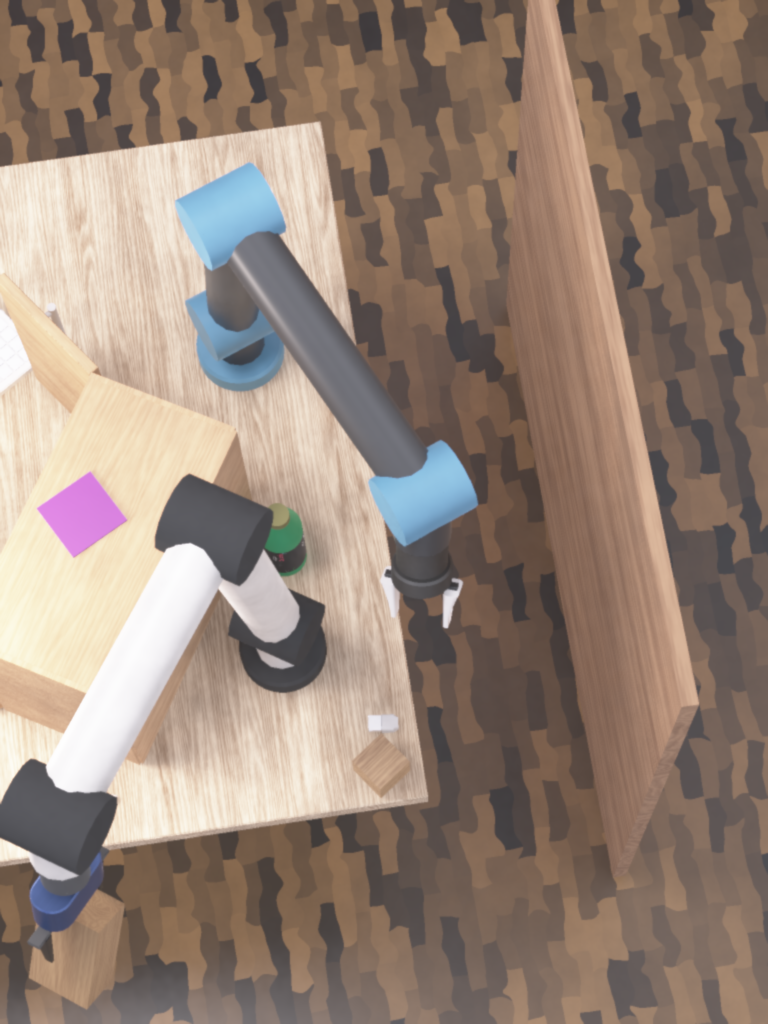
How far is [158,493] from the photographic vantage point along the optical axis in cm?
257.6

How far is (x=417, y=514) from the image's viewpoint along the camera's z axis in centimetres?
251.3

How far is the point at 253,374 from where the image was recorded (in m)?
2.918

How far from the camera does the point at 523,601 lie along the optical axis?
358.0 centimetres

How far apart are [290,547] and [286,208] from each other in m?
0.536

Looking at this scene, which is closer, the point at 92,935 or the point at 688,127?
the point at 92,935

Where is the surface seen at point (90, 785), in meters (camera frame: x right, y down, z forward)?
(-0.282, 0.263, 2.139)

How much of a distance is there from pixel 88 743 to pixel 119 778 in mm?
641

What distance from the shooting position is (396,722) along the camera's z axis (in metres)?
2.774

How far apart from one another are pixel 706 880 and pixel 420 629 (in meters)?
0.596

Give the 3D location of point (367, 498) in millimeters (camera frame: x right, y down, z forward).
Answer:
(-21, -18, 2892)

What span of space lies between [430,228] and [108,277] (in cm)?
93.7

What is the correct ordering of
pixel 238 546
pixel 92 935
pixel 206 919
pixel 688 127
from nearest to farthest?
pixel 238 546, pixel 92 935, pixel 206 919, pixel 688 127

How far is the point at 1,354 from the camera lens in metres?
2.955

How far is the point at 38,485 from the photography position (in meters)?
2.582

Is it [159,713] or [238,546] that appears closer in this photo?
[238,546]

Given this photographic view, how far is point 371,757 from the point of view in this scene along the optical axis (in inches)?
107.21
